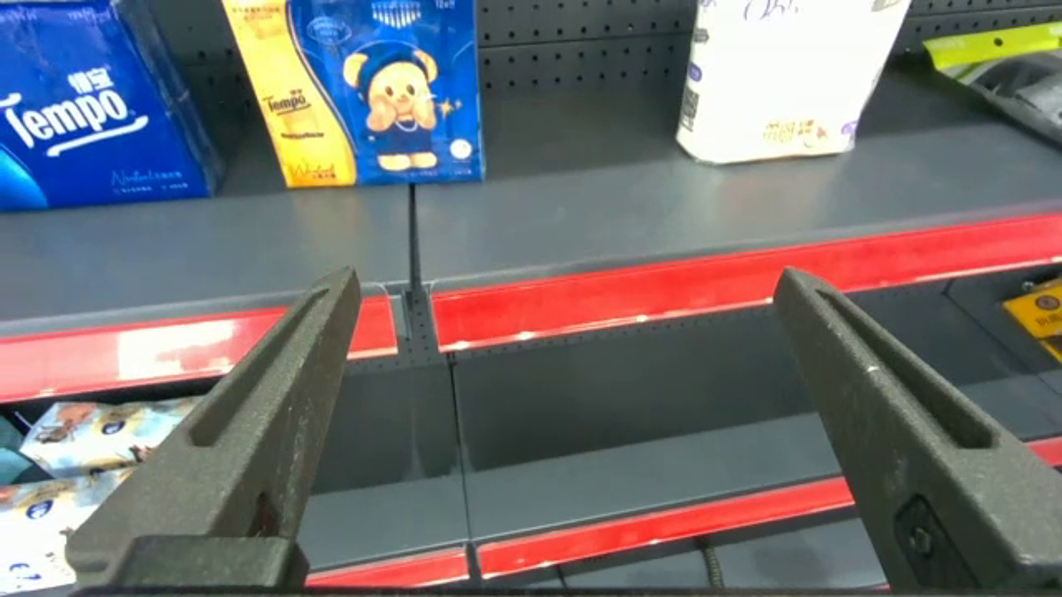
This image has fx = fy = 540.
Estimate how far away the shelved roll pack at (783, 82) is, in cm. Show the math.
Real size ~ 15.0 cm
Opposite edges: (687, 82), (875, 82)
Size in the image = 875 - 687 = 188 px
Distance = focal length * real size / size in the image = 540 * 15.0 / 188 = 43.1 cm
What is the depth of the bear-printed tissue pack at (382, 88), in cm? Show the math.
Real size ~ 15.7 cm
Opposite edges: (256, 93), (476, 85)
Size in the image = sqrt((476 - 256)**2 + (93 - 85)**2) = 220 px
Distance = focal length * real size / size in the image = 540 * 15.7 / 220 = 38.5 cm
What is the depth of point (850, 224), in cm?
39.7
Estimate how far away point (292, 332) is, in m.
0.108
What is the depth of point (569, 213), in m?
0.415
